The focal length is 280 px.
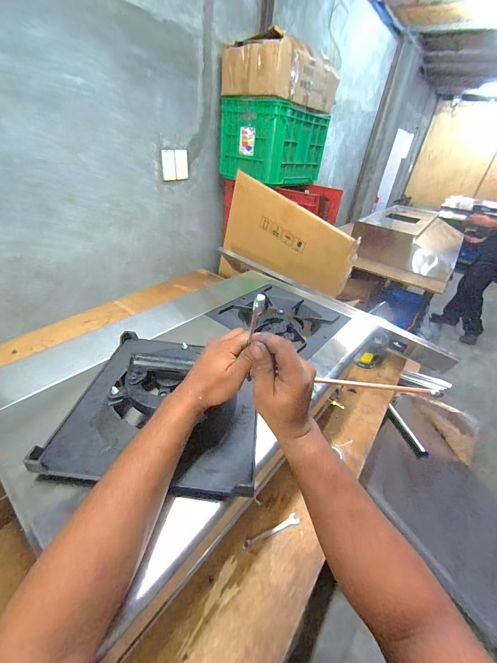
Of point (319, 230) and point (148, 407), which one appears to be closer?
point (148, 407)

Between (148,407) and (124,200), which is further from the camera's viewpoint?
(124,200)

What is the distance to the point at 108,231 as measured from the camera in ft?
3.62

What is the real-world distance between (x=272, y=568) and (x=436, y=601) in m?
0.38

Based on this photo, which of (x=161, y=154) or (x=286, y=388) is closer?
(x=286, y=388)

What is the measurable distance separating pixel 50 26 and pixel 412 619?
55.40 inches

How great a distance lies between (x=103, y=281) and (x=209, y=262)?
604mm

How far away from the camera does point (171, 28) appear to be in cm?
99.6

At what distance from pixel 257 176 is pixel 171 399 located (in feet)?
4.04

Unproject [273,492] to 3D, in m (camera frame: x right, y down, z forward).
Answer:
(0.059, 0.376, 0.648)

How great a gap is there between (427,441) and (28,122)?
1958 mm

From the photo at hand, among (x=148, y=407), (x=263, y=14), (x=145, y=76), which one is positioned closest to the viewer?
(x=148, y=407)

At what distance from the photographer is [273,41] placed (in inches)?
39.22

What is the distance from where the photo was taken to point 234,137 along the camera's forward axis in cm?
125.3

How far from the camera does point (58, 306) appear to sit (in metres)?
1.06

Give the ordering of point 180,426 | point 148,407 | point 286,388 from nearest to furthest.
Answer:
point 286,388 → point 180,426 → point 148,407

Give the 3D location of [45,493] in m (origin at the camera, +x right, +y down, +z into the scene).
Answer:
(-0.277, 0.221, 0.378)

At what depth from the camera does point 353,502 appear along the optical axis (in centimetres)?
30.0

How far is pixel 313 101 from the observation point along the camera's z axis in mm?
1239

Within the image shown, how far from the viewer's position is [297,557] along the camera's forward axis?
1.845 feet

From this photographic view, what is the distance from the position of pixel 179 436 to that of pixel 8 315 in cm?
96.8

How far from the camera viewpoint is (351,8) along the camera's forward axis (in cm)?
164.4

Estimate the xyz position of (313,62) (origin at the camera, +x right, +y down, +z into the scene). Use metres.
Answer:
(0.265, -1.100, 1.130)
